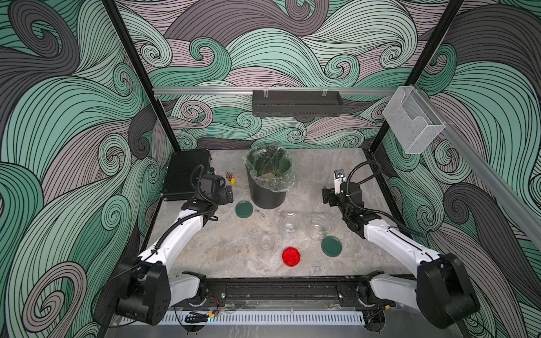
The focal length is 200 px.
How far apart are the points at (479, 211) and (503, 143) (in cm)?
22.3
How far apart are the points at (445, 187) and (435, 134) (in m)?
0.206
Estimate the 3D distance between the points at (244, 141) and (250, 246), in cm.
61.1
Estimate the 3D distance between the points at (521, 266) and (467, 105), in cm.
49.5
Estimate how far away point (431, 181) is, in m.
0.850
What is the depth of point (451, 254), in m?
0.438
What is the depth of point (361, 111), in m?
1.087
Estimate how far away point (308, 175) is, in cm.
112.4
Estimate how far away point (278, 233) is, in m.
0.904
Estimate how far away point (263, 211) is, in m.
0.977
